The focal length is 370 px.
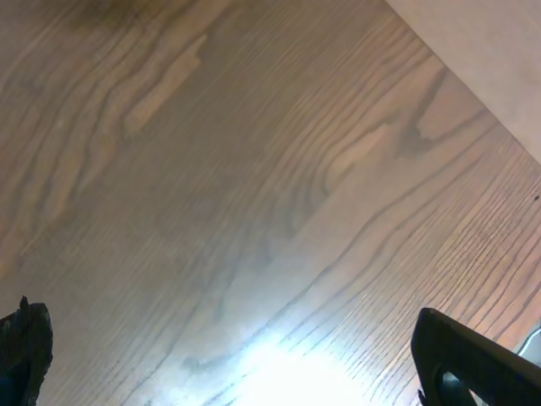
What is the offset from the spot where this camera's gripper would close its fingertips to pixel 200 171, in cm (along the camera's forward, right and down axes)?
(25.2, -5.7, -6.4)

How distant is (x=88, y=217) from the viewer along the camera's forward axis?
323 millimetres

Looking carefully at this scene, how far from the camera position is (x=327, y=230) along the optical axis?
1.235ft

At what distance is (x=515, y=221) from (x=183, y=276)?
36.2 centimetres

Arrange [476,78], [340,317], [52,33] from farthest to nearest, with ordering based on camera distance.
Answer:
1. [476,78]
2. [340,317]
3. [52,33]

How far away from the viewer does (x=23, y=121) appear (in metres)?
0.308

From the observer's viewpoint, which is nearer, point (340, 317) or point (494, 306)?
point (340, 317)

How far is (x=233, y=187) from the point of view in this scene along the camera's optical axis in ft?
1.161

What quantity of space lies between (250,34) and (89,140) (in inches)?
7.30

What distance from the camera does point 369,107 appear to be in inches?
15.15

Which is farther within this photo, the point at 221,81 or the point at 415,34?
the point at 415,34

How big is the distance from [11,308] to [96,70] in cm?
23.2

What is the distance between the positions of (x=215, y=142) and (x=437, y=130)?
23.4cm

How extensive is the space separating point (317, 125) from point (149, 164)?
169 mm

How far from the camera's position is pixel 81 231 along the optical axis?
32.2 centimetres

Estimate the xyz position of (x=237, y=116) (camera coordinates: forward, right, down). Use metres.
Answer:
(0.354, -0.033, -0.084)

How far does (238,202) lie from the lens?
35.5 centimetres

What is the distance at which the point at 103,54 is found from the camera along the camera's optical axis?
324mm

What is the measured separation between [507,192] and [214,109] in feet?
1.076

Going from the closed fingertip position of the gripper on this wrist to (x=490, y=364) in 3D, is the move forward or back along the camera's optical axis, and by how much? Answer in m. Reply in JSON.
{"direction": "back", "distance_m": 0.021}

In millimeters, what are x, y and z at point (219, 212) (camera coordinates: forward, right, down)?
(351, -50, 9)

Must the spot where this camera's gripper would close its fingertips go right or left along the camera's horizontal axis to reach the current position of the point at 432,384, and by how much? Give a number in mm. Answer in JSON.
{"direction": "right", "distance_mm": 49}

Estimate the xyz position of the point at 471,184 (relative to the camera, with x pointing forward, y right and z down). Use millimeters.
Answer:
(413, 213, -20)

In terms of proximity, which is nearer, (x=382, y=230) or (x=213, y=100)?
(x=213, y=100)

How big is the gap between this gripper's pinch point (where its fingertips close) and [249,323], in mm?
278

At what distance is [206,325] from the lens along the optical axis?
35.0cm

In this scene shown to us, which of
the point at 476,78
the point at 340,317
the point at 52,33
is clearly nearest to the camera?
the point at 52,33
